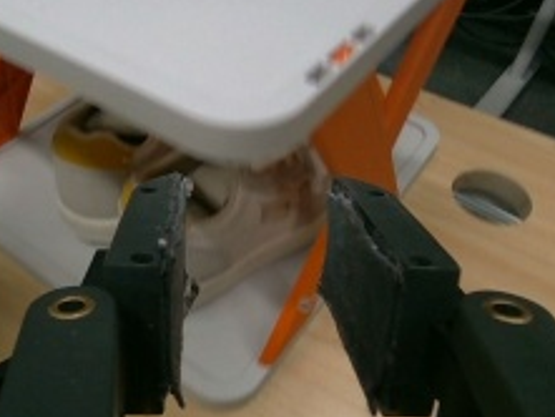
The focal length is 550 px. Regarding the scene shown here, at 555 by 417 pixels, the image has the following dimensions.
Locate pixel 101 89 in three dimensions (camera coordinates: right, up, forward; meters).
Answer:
(-0.049, 0.033, 0.147)

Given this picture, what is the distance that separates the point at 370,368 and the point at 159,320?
1.34 inches

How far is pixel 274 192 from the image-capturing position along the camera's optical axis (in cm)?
27.6

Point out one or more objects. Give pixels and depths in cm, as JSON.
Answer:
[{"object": "shoes", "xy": [234, 214], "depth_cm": 26.0}]

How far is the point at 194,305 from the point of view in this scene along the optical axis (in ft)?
0.92

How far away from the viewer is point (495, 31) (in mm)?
1853

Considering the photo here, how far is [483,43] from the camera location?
179.2cm

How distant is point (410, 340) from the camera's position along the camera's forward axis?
0.08 metres

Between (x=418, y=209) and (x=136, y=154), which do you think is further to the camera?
(x=418, y=209)

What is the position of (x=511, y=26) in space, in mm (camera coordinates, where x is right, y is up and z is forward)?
(758, 599, 1881)

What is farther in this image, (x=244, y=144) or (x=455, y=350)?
(x=244, y=144)

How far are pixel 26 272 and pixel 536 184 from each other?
13.03 inches

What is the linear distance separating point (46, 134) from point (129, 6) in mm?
219

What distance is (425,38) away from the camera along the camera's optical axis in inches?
9.03

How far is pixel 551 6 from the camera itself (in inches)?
55.43

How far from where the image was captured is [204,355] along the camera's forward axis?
265mm

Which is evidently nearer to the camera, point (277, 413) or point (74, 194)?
point (277, 413)

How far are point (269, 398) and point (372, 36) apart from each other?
175 mm
